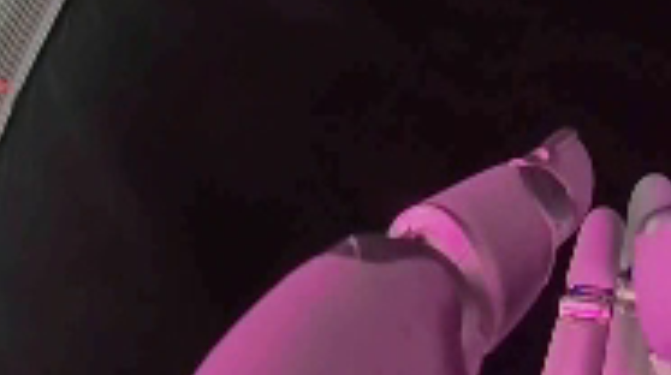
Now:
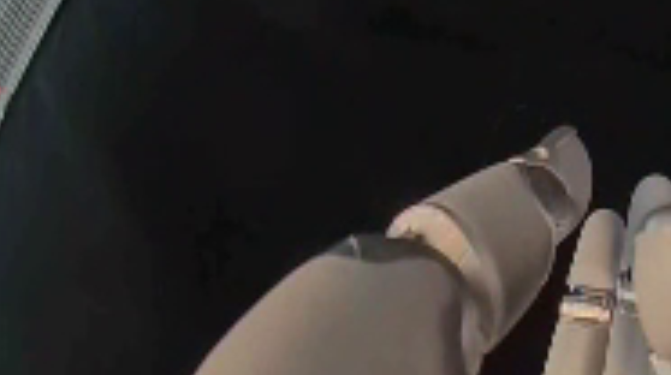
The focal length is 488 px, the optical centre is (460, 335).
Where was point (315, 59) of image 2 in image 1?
[322, 49]
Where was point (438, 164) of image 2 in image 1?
[444, 155]
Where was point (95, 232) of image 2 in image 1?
[103, 227]
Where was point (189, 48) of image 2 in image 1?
[195, 41]
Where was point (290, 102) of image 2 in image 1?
[297, 93]
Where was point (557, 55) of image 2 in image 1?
[565, 42]
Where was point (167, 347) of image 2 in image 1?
[177, 340]
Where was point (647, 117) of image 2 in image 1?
[656, 102]
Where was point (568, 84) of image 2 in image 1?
[576, 70]
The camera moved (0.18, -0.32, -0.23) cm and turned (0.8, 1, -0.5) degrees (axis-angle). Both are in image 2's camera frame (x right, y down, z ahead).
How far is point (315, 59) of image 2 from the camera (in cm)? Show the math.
In image 1: (322, 49)
Lens distortion: too large to triangulate
Estimated depth ~ 71.1 cm
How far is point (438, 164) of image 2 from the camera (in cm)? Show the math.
In image 1: (444, 155)
Lens distortion: too large to triangulate
Estimated depth ~ 66.2 cm
